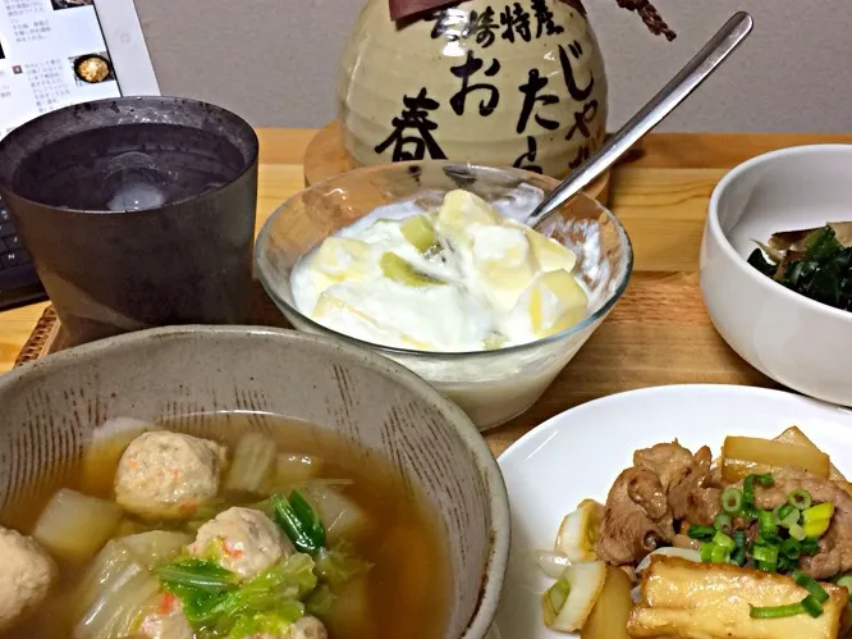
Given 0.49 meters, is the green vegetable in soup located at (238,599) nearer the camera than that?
yes
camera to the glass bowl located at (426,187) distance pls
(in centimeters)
Looks like 45.9 centimeters.
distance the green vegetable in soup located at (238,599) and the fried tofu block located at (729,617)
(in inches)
5.1 inches or so.
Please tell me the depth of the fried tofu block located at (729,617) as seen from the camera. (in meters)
The depth is 0.335 meters.
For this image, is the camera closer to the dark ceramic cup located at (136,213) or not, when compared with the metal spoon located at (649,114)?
yes
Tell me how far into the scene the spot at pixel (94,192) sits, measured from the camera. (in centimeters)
Depth: 40.9 centimeters.
